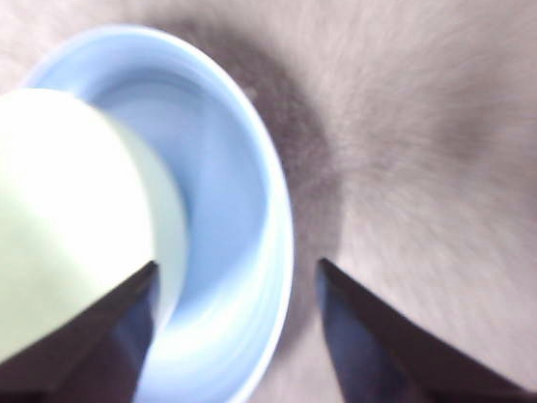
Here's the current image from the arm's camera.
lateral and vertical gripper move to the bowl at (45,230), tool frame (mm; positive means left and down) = (+104, +45)
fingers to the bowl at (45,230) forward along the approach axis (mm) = 106
